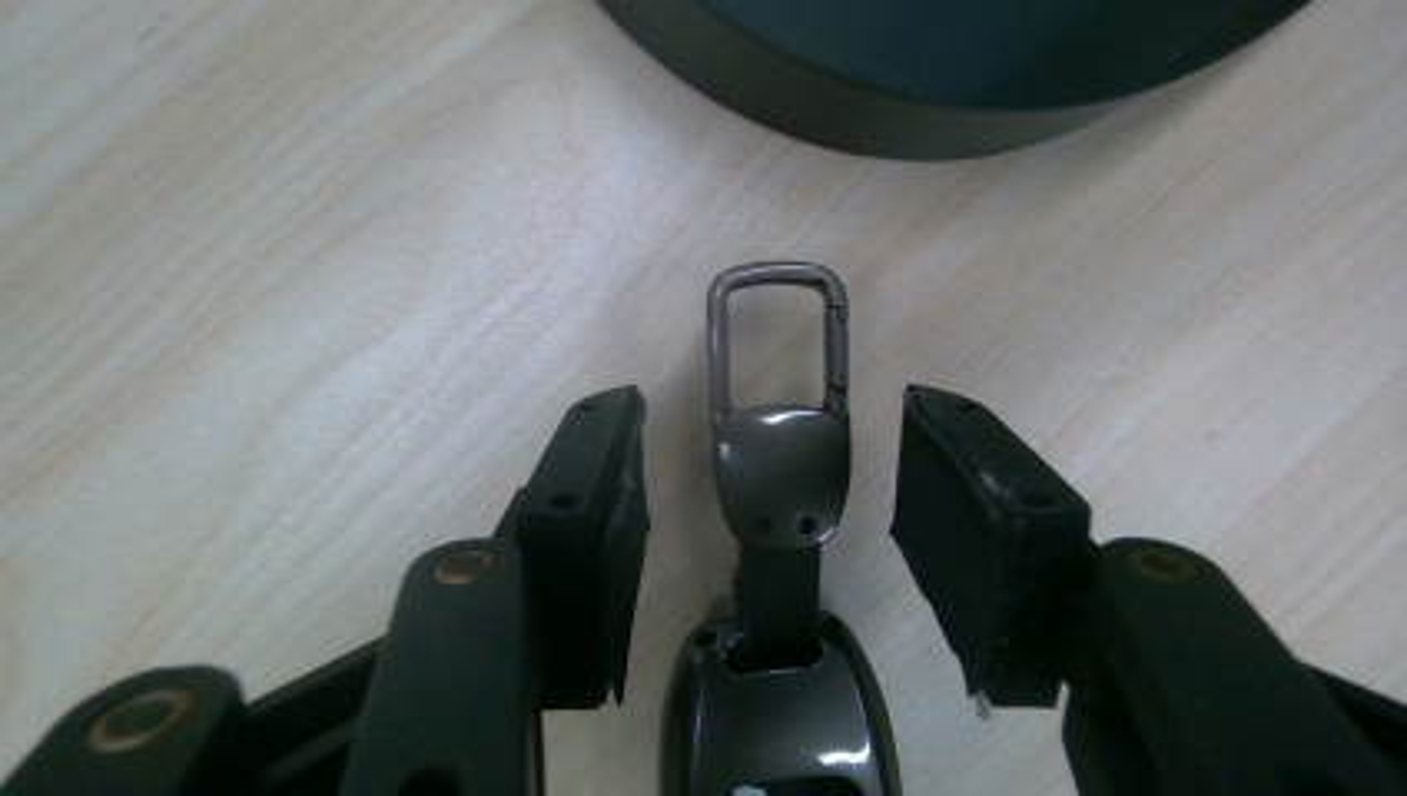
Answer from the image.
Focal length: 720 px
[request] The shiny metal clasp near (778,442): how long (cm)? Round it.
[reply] ~4 cm
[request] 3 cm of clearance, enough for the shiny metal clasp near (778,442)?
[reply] yes
